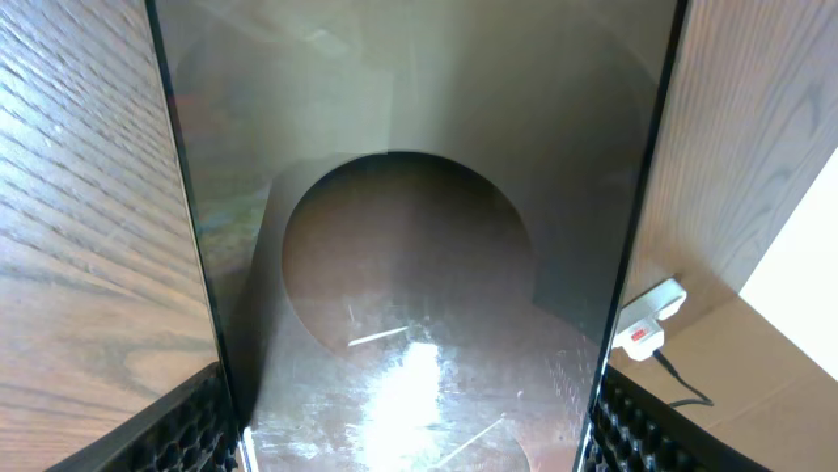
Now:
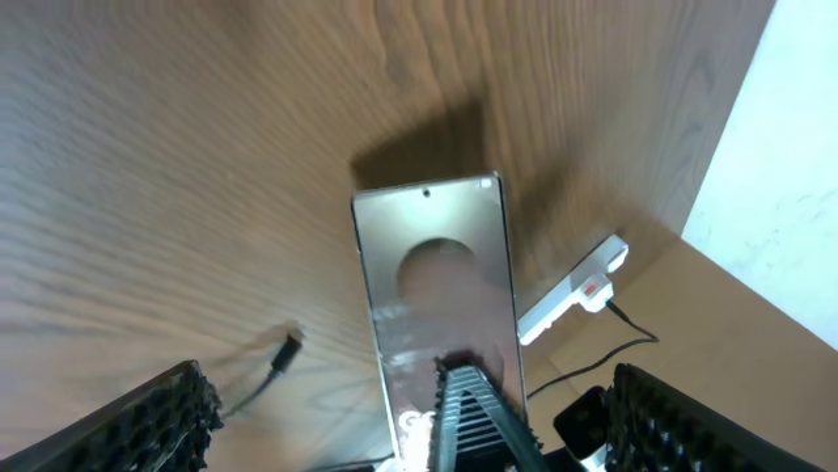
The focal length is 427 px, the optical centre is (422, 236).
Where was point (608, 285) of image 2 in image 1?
[659, 333]
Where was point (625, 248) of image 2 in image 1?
[682, 295]
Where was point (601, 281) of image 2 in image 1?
[652, 327]
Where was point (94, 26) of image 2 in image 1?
out of view
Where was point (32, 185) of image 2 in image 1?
[53, 112]
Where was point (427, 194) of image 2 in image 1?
moved
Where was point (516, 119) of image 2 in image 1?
hidden
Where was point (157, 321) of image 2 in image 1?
[174, 293]
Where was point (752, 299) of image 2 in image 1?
[819, 375]
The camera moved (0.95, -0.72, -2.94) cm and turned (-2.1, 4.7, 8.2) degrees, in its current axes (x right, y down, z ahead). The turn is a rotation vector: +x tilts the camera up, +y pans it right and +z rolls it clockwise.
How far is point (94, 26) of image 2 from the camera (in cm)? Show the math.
In image 1: out of view, so can't triangulate
Depth by eye ≈ 12.5 cm
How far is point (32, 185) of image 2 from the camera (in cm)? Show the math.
In image 1: (53, 112)
Lens distortion: small
Corrected for the turn = (53, 112) rotated by (2.1, -4.7, -8.2) degrees = (-34, 146)
Parallax in x = -34 - 32 = -66 px
Pixels from centre = -34 - 422 = -456 px
Depth = (focal length × move right - pixels from centre × move ahead) / parallax = (427 × 0.95 - (-456) × (-2.94)) / (-66) = (405.65 - 1340.64) / (-66) = -934.99 / (-66) = 14.2 cm
